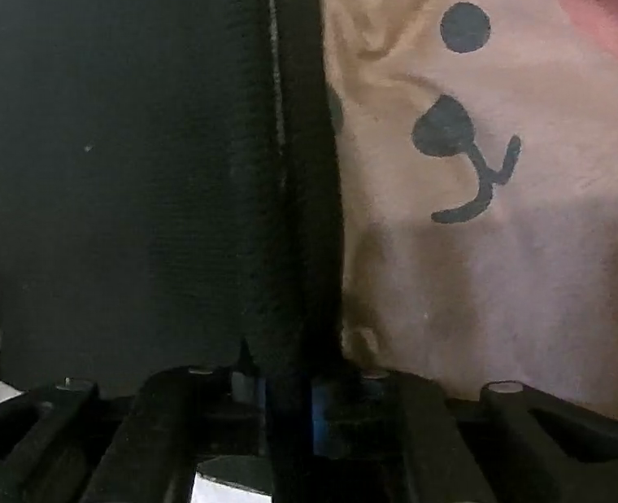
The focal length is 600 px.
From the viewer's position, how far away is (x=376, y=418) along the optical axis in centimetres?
8.9

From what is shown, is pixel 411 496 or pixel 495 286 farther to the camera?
pixel 495 286

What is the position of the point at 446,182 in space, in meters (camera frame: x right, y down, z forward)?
(0.026, -0.013, 0.110)

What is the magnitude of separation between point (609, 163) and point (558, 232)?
0.015 m

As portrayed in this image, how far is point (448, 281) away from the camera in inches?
4.39

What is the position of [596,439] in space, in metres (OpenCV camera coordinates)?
(0.039, 0.026, 0.072)

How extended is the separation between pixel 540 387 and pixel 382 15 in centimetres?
7.9

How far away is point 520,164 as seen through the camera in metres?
0.100

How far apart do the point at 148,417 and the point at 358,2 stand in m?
0.092

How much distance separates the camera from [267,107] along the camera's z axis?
0.104 m

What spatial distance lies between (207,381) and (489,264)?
53 millimetres

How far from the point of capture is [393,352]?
121mm

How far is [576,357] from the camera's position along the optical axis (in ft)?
0.319

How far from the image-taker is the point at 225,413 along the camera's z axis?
0.300ft

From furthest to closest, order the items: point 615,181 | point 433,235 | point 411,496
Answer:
1. point 433,235
2. point 615,181
3. point 411,496

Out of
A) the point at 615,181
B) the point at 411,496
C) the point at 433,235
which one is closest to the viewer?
the point at 411,496

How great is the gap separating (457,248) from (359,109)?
0.035m

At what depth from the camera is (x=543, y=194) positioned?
0.319 ft

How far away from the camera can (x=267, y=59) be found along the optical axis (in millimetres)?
103

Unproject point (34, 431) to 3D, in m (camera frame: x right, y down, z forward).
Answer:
(-0.035, 0.024, 0.069)

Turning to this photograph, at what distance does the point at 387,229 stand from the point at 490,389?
42 millimetres

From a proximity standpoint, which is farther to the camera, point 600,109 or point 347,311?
point 347,311

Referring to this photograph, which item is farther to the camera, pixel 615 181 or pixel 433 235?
pixel 433 235
